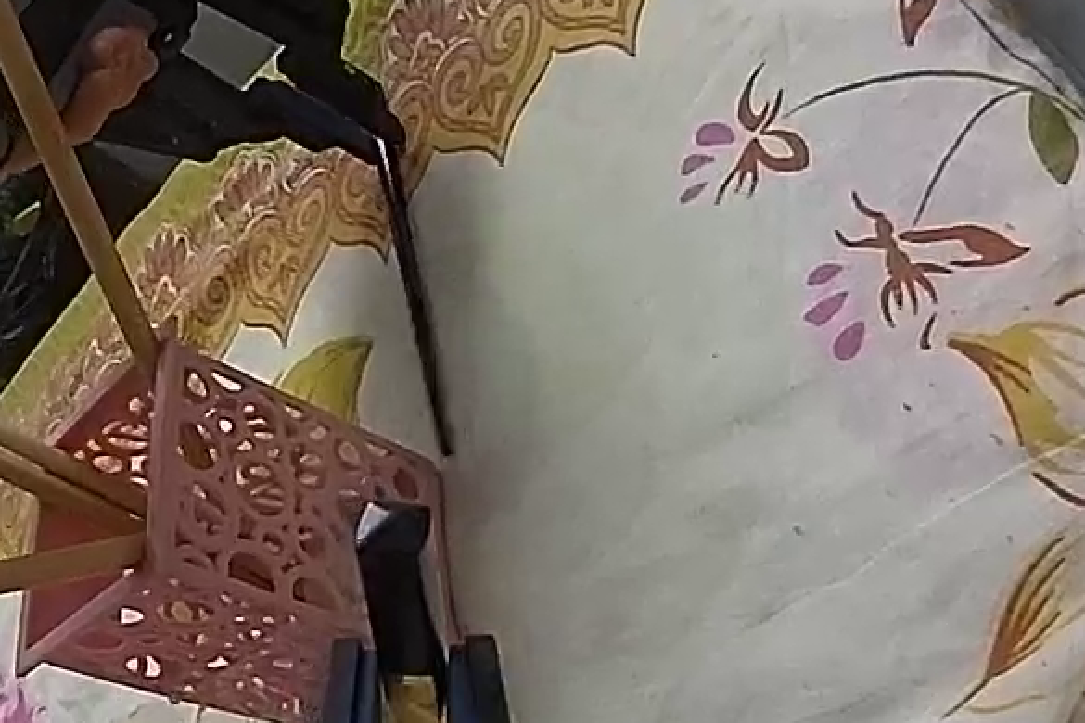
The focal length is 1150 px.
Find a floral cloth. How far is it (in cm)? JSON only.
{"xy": [893, 505], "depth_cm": 22.4}
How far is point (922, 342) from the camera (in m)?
0.234
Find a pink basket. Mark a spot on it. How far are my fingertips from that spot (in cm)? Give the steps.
Where the fingertips would meet: at (422, 713), depth ≈ 12.9 cm
Pink basket: at (243, 590), depth ≈ 27.2 cm
Forward = object depth - fingertip depth = 27.2 - 12.9 = 14.3 cm
Right of the fingertips ≈ -4.2 cm
Down from the fingertips ≈ 1.0 cm
Total distance = √(forward² + right² + down²) = √(14.3² + (-4.2)² + 1.0²) = 14.9 cm
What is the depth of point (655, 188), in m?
0.320
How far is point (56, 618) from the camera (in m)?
0.305
